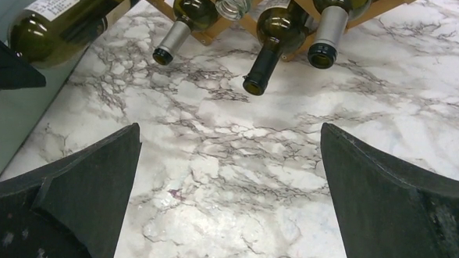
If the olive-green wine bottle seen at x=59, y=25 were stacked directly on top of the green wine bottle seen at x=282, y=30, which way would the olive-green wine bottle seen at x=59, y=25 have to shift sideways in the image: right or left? right
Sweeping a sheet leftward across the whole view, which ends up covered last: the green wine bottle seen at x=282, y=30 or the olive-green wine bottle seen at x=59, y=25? the olive-green wine bottle
